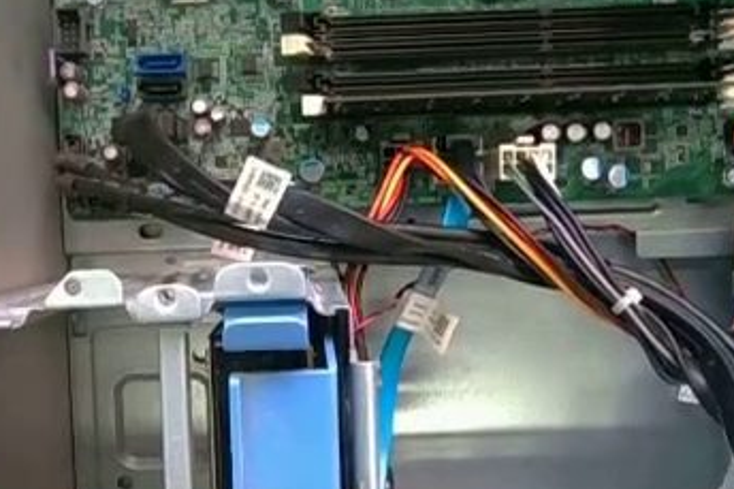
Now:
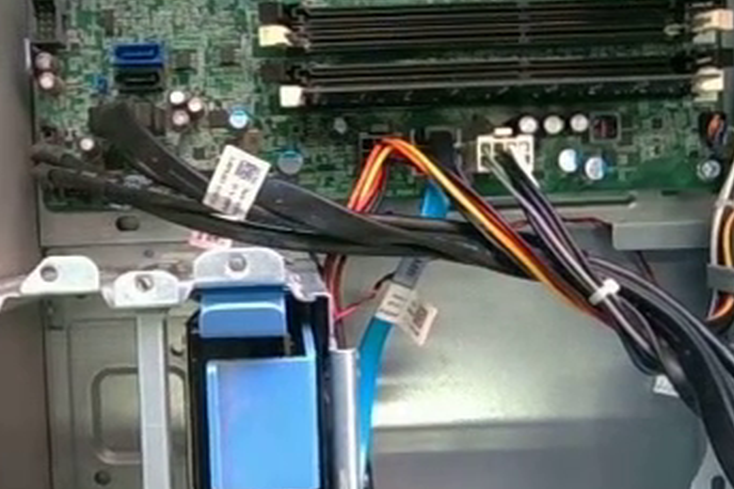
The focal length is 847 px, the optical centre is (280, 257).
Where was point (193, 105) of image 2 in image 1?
[215, 114]
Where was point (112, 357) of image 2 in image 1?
[134, 363]
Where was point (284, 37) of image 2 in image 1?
[306, 46]
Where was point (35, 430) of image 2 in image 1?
[59, 435]
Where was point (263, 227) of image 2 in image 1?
[284, 237]
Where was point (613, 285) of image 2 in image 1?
[635, 294]
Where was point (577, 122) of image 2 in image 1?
[600, 130]
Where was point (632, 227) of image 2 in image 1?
[656, 235]
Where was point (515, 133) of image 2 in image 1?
[537, 141]
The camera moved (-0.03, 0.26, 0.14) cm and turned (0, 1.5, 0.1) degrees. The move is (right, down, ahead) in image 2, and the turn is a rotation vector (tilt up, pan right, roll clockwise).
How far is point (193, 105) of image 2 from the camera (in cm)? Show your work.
Match in image 1: (215, 114)
Lens distortion: small
Without the rotation = (215, 114) rotated by (0, -1.5, -0.1) degrees = (192, 114)
Disparity in y = 114 - 105 = 9 px, too small to triangulate
Depth: about 29.4 cm
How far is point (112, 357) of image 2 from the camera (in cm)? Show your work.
Match in image 1: (134, 363)
Lens distortion: small
Without the rotation = (134, 363) rotated by (0, -1.5, -0.1) degrees = (111, 364)
Disparity in y = 364 - 357 = 7 px, too small to triangulate
Depth: about 31.9 cm
